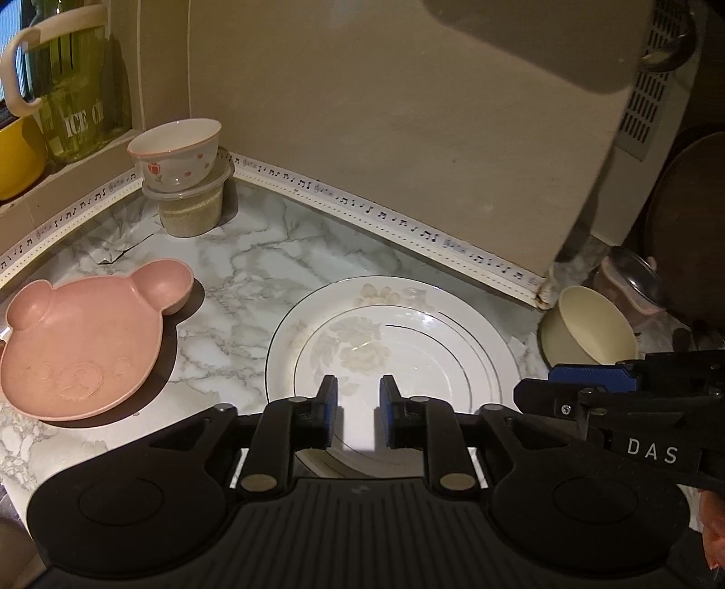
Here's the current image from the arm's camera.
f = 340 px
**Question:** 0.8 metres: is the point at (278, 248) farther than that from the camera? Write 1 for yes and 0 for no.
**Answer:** 0

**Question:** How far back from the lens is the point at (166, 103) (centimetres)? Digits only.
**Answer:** 34.1

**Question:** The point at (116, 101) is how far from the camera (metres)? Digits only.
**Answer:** 0.300

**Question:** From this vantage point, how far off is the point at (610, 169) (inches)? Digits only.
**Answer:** 14.7

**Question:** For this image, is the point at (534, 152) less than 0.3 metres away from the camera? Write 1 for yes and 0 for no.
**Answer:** 1

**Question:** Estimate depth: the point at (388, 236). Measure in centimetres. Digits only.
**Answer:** 33.7

